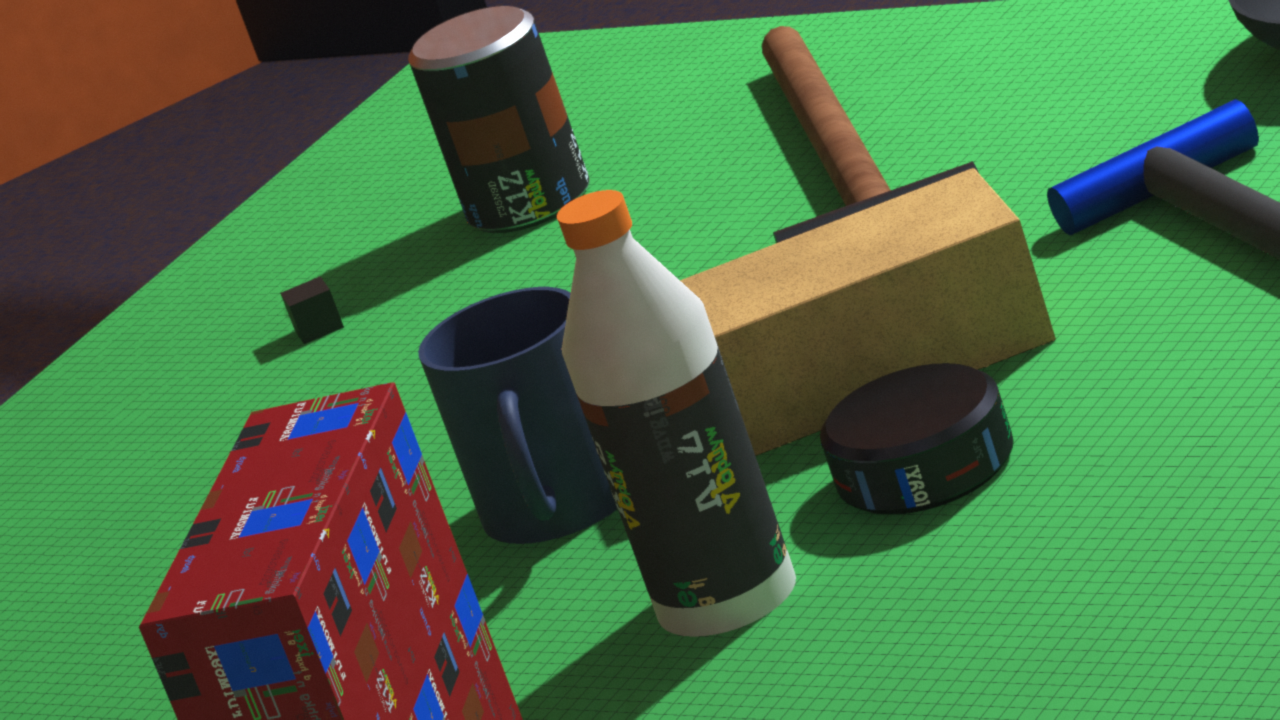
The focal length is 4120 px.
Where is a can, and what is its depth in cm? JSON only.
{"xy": [499, 119], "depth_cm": 228.5}
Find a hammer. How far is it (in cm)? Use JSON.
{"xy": [1178, 180], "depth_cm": 204.6}
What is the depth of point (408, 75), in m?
2.606
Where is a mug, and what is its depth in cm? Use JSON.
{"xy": [517, 416], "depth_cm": 190.6}
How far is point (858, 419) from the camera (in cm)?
189.1
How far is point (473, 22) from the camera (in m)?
2.314
